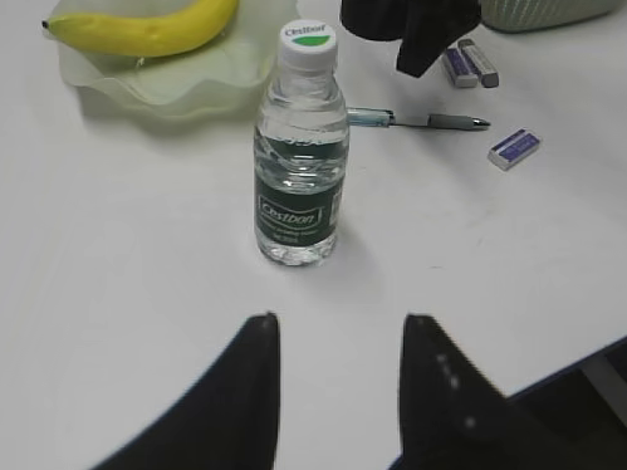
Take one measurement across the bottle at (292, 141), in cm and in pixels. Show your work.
Physical span ≈ 5.5 cm
Opposite edges: (254, 137), (348, 148)
Apparent span = √((348 - 254)² + (148 - 137)²) = 95 px
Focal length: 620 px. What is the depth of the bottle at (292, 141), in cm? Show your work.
Distance from the camera = focal length × physical span / apparent span = 620 × 5.5 / 95 = 35.9 cm
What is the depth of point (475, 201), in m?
0.49
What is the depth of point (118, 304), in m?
0.40
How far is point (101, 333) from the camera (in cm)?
38.7
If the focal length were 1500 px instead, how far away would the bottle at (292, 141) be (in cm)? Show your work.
Distance from the camera = focal length × physical span / apparent span = 1500 × 5.5 / 95 = 86.8 cm
